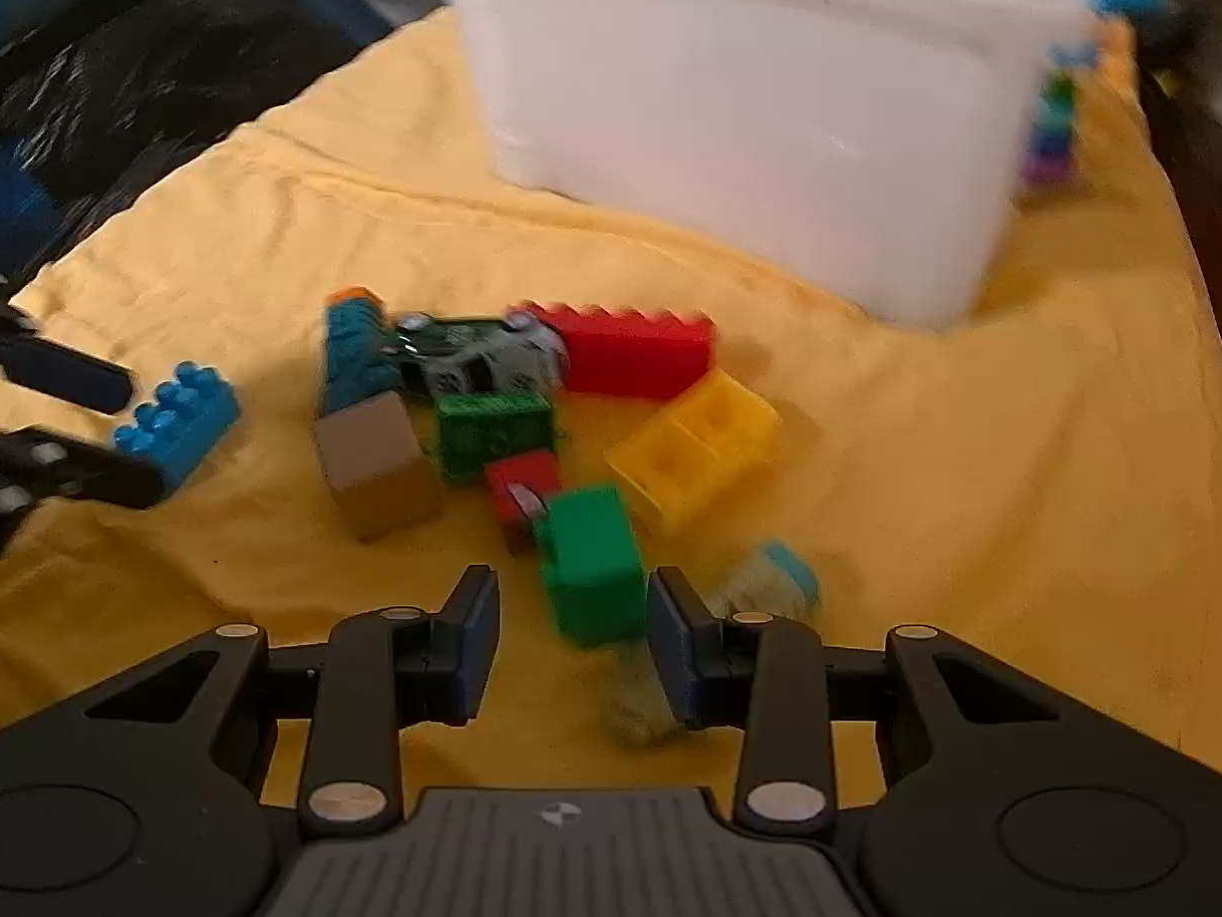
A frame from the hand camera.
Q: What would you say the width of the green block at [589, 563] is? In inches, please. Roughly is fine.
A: 1
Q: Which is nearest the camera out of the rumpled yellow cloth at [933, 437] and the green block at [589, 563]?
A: green block
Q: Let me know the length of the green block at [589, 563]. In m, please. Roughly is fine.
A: 0.04
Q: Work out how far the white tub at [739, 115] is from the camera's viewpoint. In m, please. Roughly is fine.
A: 0.24
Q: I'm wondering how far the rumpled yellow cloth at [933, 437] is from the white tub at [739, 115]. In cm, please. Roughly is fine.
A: 13
